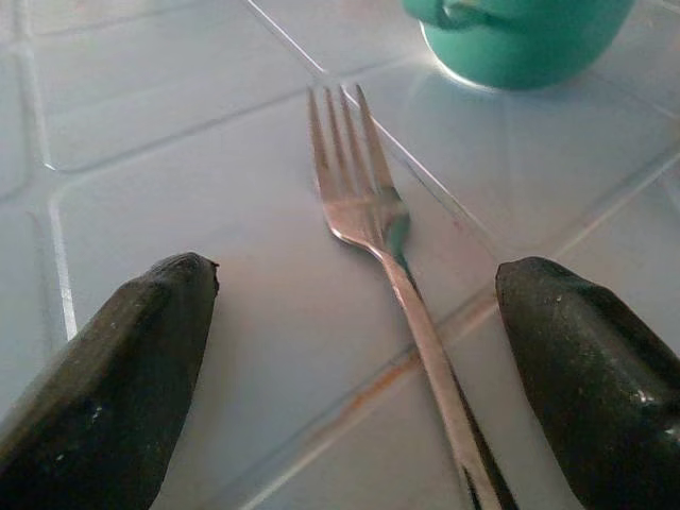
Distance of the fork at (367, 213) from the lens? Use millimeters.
Approximately 124mm.
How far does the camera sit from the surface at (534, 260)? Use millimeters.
98mm from the camera.
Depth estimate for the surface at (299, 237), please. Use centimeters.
Looks like 11.9cm.
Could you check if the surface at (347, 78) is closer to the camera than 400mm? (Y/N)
Y.
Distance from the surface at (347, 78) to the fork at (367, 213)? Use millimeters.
roughly 82mm
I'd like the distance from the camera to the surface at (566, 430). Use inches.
Roughly 2.8in from the viewpoint.
